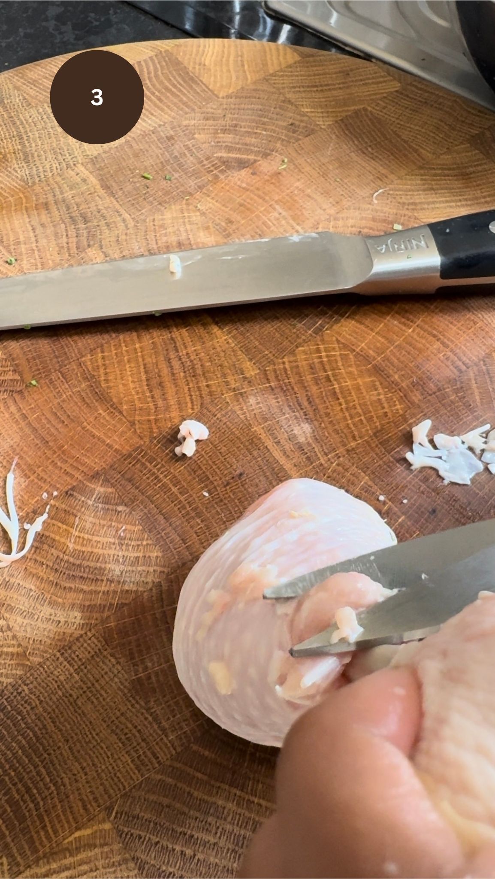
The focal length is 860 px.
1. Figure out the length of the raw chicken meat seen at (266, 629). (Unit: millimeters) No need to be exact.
68 millimetres
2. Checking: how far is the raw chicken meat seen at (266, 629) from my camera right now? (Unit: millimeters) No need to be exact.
216 millimetres
